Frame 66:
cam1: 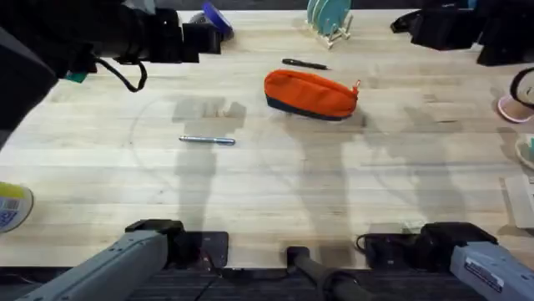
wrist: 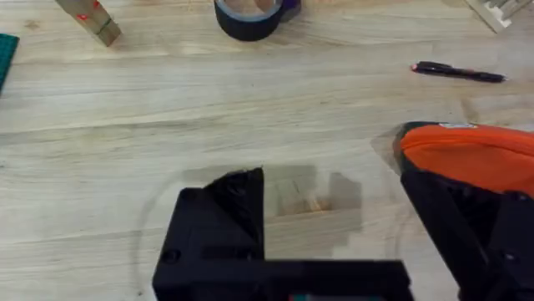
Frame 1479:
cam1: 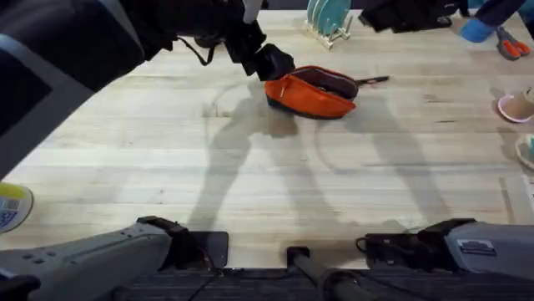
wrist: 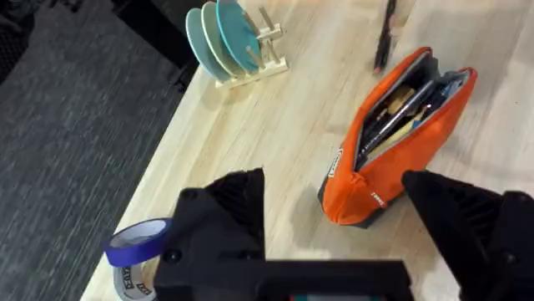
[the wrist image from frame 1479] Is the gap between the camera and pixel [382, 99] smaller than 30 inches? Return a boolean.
True
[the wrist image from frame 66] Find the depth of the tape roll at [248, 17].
15.0 inches.
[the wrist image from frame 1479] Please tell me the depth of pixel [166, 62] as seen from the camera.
71.0 inches.
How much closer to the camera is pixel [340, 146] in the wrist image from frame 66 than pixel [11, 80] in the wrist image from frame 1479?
75.7 inches.
